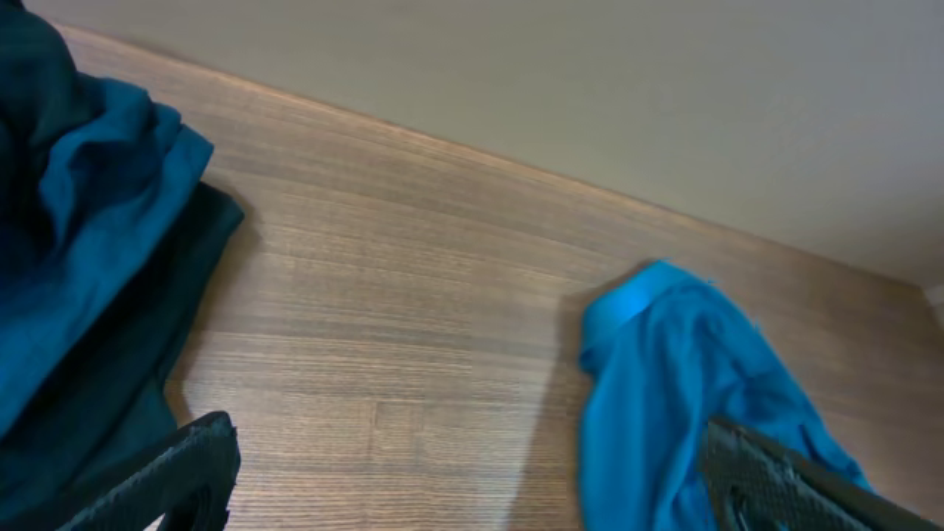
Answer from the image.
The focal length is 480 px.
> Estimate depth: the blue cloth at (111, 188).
256 millimeters.
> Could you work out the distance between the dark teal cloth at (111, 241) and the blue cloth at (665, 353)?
436 millimeters.
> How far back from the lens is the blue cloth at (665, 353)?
454 millimeters.
